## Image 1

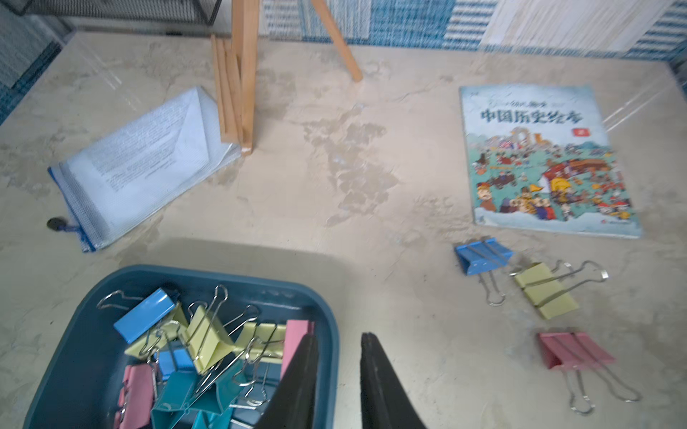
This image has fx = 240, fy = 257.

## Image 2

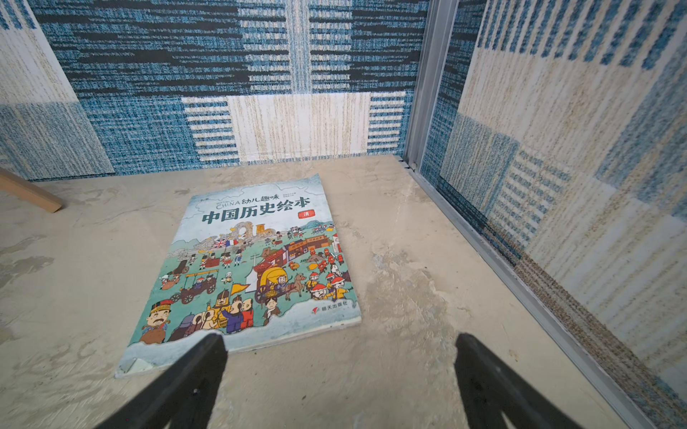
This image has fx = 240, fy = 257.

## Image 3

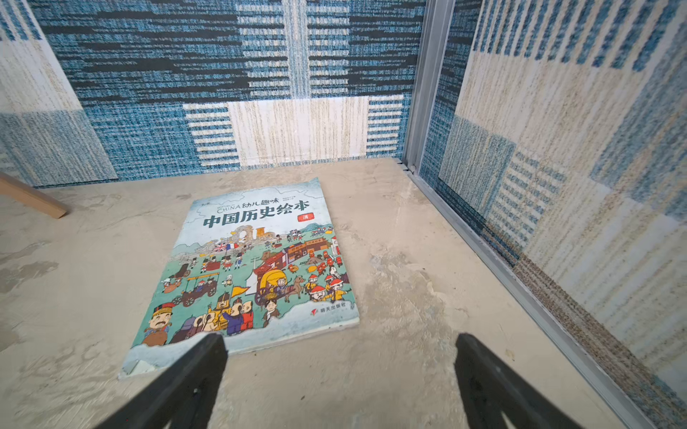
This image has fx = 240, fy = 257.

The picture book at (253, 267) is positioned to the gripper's left.
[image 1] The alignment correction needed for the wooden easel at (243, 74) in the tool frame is 11.5 cm to the left and 9.7 cm up.
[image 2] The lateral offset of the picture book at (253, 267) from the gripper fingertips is 9.5 cm to the left.
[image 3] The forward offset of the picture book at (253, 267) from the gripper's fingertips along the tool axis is 15.0 cm.
